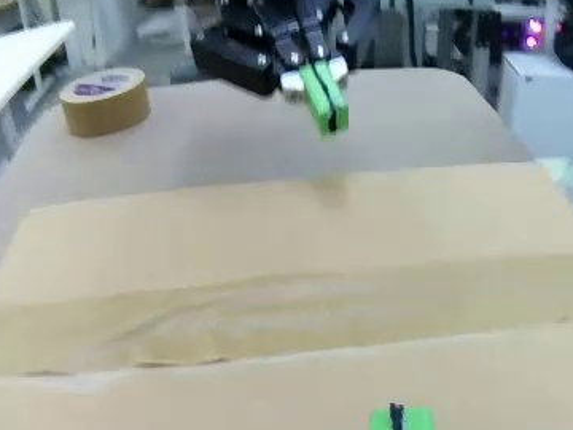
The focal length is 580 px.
In camera coordinates, the spot at pixel (234,416) has a depth of 22.2 centimeters.
A string stretched from the spot at pixel (218,212) to the spot at pixel (234,416) would measure 14.3 centimeters.
Taking depth into account, the spot at pixel (167,164) and the spot at pixel (11,303) are 34.3 centimeters apart.
Going straight from the spot at pixel (77,45) to the spot at pixel (269,360) covers 364.2 centimeters.
Depth-wise, of the spot at pixel (218,212) and the spot at pixel (77,45), the nearer is the spot at pixel (218,212).
In the depth comparison of the spot at pixel (11,303) and the spot at pixel (269,360), the closer one is the spot at pixel (269,360).
The camera sees the spot at pixel (167,164) at a depth of 61.1 centimeters.
